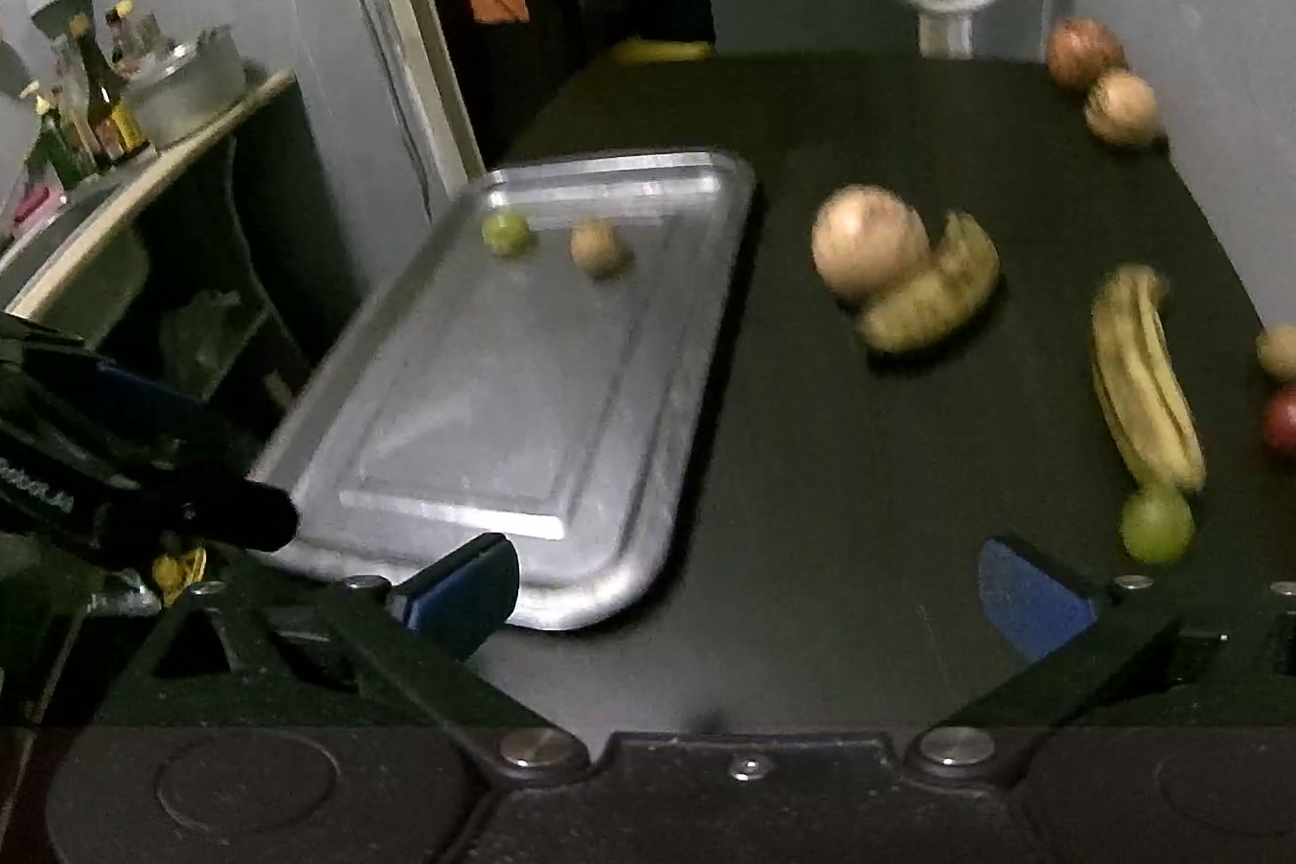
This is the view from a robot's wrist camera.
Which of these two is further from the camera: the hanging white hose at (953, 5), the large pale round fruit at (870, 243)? hanging white hose
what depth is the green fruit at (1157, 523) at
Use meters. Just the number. 0.207
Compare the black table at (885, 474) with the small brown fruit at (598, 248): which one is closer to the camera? black table
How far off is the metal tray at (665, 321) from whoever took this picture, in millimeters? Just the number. 339
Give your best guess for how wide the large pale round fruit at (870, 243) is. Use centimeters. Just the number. 5.1
